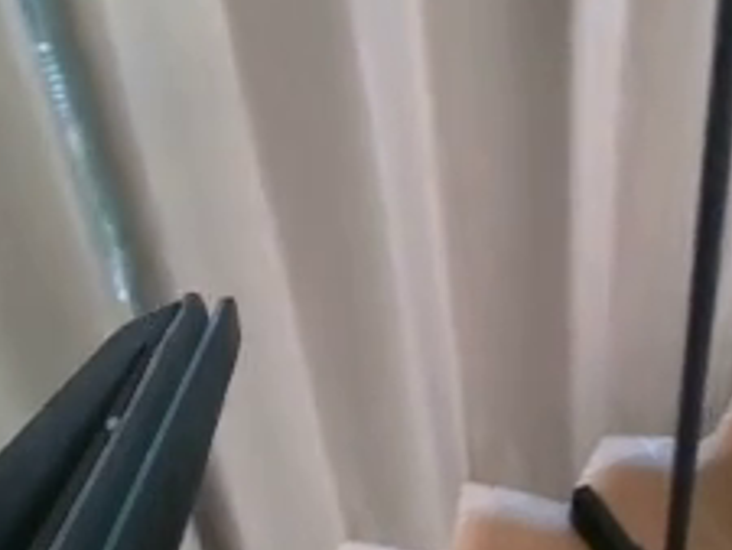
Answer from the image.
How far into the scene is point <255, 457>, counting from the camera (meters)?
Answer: 1.037 meters.
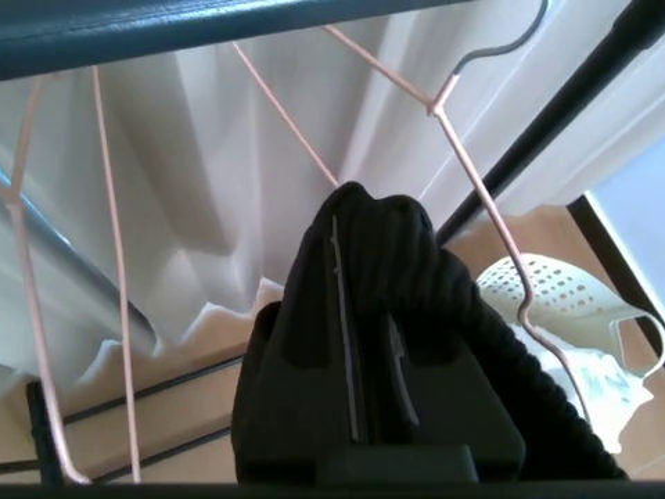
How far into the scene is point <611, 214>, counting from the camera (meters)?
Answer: 1.464 meters.
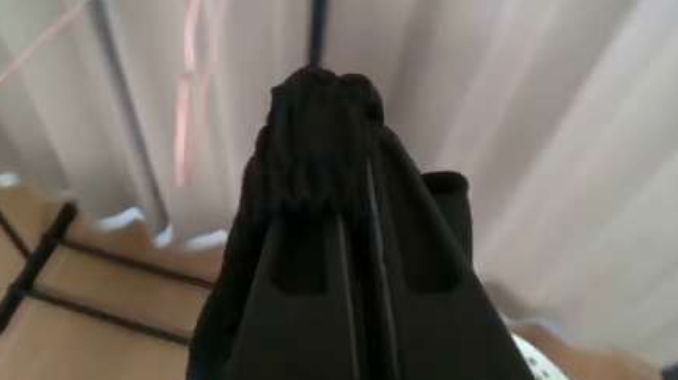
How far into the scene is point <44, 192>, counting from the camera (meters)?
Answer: 1.504 meters.
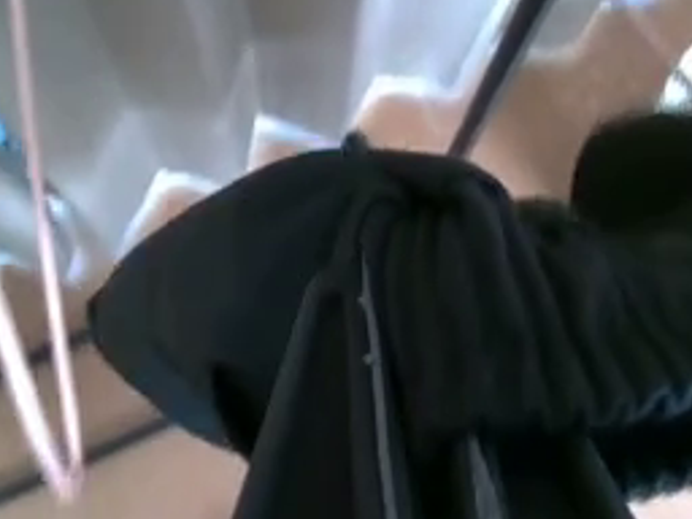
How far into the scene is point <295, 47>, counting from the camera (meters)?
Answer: 1.100 meters.
